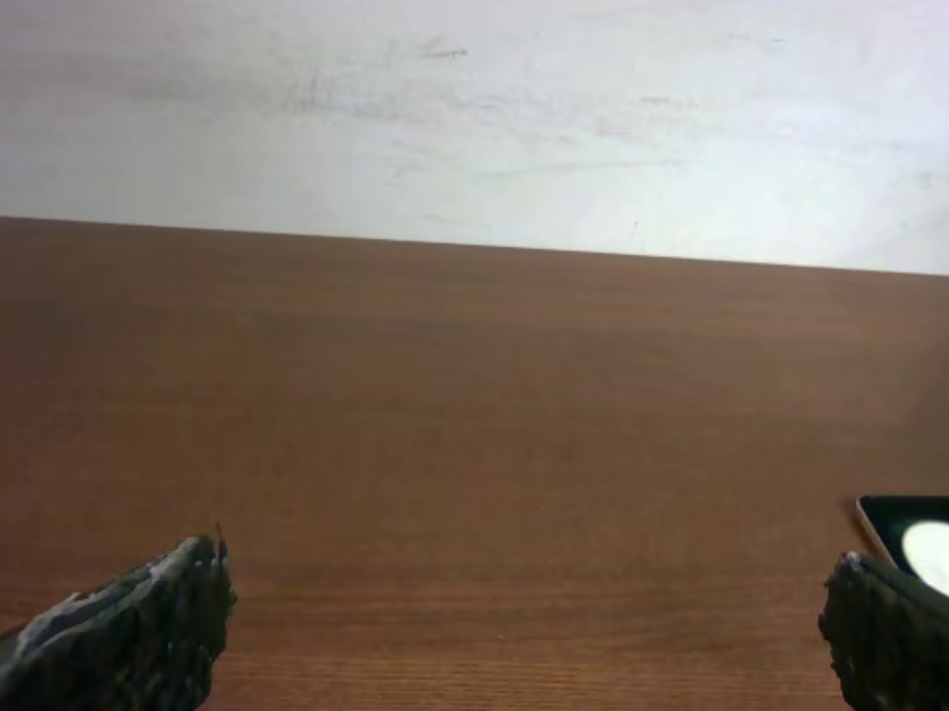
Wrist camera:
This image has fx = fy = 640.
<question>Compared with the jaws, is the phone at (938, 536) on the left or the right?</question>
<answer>right</answer>
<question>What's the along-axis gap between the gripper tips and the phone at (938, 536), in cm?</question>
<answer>19</answer>
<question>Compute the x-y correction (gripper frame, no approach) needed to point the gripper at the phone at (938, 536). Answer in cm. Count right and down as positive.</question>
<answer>[21, 16]</answer>
